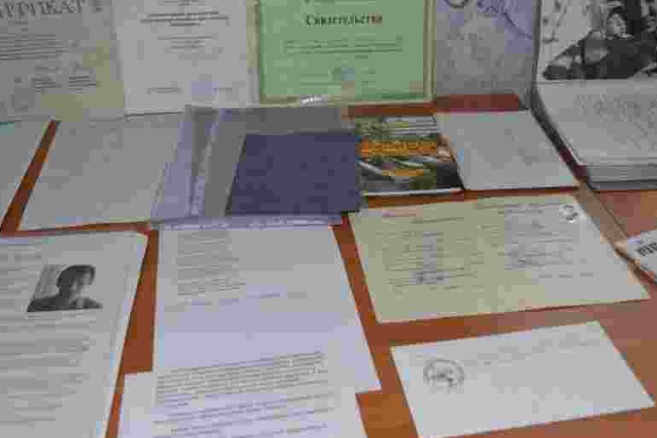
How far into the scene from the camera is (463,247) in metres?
0.88

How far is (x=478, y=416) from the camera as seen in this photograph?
2.22 ft

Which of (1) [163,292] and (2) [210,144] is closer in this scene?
(1) [163,292]

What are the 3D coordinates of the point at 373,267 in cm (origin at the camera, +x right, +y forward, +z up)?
(5, 85, -6)

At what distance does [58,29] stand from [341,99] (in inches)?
17.8

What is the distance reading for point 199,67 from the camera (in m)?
1.12

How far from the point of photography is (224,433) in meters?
0.66

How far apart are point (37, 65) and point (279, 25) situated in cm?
38

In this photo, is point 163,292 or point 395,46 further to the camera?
point 395,46

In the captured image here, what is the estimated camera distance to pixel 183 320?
776 mm

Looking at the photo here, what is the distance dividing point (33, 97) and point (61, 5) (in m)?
0.15

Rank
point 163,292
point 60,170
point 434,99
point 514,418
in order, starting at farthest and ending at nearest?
1. point 434,99
2. point 60,170
3. point 163,292
4. point 514,418

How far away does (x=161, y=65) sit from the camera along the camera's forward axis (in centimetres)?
111

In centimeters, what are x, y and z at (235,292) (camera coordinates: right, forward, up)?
(-11, 81, -8)

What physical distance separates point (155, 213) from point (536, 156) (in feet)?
1.79

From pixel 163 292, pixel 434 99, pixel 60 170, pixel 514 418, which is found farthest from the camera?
pixel 434 99

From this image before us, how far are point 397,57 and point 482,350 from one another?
0.56 metres

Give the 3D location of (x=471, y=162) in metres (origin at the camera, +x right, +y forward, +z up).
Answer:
(0.20, 1.04, 0.08)

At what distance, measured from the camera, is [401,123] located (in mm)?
1094

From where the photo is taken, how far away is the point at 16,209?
3.11 ft

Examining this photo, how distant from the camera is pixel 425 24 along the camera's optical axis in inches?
44.2

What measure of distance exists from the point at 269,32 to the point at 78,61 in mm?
302

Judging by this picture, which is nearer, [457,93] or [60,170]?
[60,170]
